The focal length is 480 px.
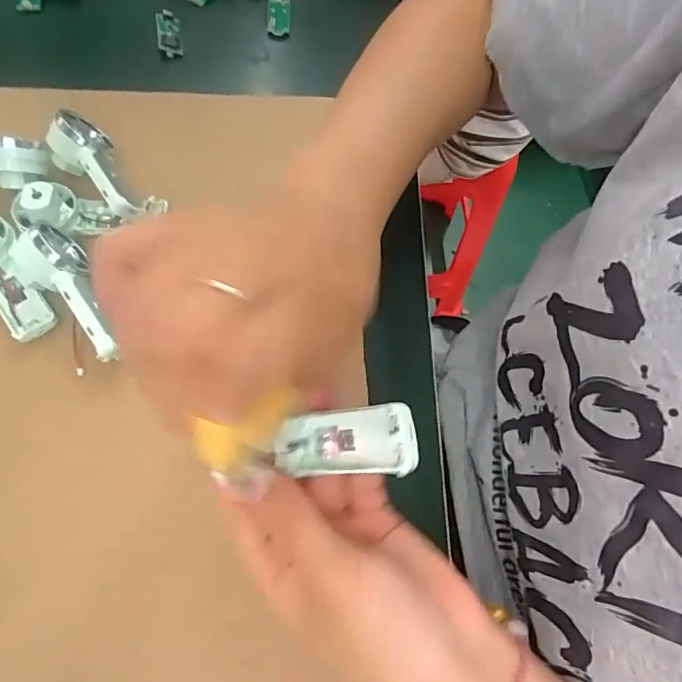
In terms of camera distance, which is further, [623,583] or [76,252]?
[76,252]

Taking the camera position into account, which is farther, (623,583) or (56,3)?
(56,3)

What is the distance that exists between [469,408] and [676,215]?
17.8cm

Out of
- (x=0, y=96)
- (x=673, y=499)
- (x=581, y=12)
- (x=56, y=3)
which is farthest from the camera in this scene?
(x=56, y=3)

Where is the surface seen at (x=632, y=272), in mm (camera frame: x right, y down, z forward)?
(113, -27, 197)

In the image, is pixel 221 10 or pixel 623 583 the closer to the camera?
pixel 623 583

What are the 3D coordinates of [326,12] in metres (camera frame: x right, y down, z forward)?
(-0.017, -0.352, 0.514)

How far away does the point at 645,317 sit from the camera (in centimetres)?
18.9

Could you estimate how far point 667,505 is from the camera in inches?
7.04

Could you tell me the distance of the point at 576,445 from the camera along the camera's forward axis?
0.220 metres

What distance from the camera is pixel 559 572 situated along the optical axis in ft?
0.717

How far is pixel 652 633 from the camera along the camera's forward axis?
174 mm

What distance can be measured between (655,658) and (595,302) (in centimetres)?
12.8

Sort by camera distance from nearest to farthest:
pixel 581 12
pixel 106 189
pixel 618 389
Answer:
pixel 618 389, pixel 581 12, pixel 106 189

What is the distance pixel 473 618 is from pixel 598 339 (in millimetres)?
122

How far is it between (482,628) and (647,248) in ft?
0.525

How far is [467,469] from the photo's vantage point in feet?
1.045

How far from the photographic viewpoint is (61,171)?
0.315 metres

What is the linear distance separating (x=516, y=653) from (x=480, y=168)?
0.661 meters

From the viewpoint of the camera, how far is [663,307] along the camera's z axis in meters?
0.185

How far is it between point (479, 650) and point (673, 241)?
0.549ft

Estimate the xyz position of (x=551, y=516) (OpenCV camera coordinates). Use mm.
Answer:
(96, 81, 231)

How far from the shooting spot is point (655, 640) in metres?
0.173
